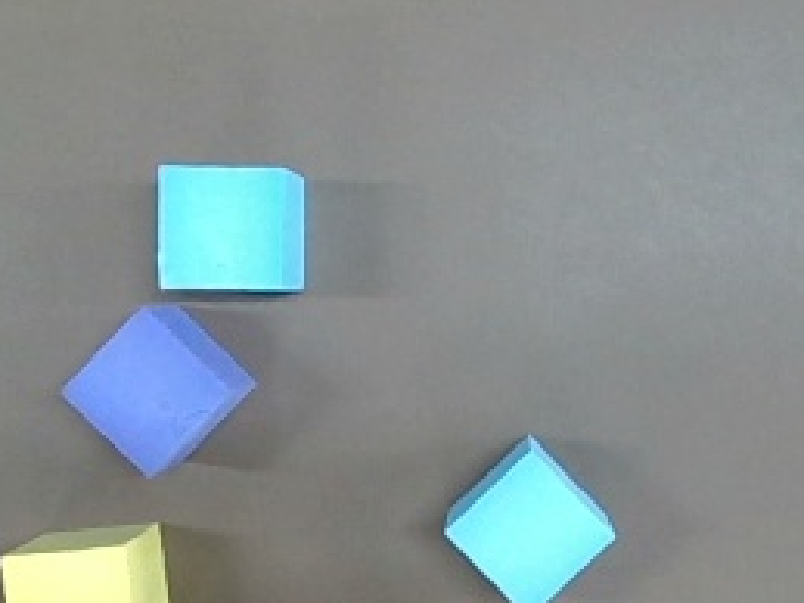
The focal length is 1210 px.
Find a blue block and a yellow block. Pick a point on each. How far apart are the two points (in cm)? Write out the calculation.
Blue block: pixel (526, 520), depth ≈ 58.8 cm
Yellow block: pixel (85, 589), depth ≈ 58.9 cm
Offset across the image ≈ 21.9 cm
Depth offset = 58.9 − 58.8 = 0.1 cm
Distance = √(offset across the image² + depth offset²) = √(21.9² + 0.1²) = 21.9 cm
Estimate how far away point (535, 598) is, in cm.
58.9
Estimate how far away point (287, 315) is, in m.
0.637
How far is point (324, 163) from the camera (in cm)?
63.0
